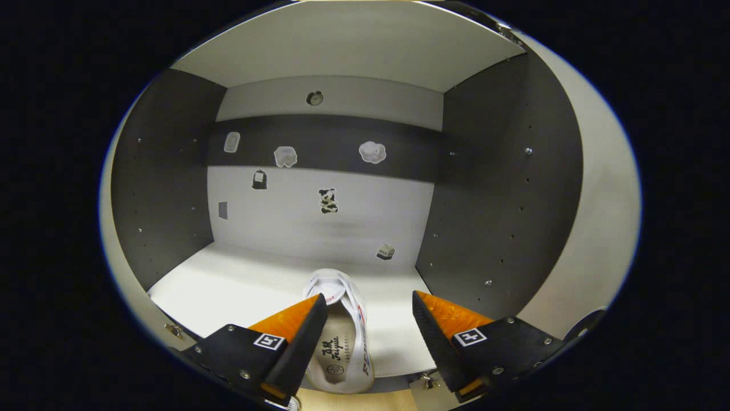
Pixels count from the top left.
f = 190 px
3D dist pixel (x=227, y=270) to pixel (x=455, y=336): 42 centimetres
depth of pixel (x=413, y=196): 38 centimetres
pixel (x=486, y=98) z distance from camera: 17 centimetres
pixel (x=227, y=270) distance from lens: 29 centimetres
lens-to-pixel (x=374, y=313) distance: 25 centimetres
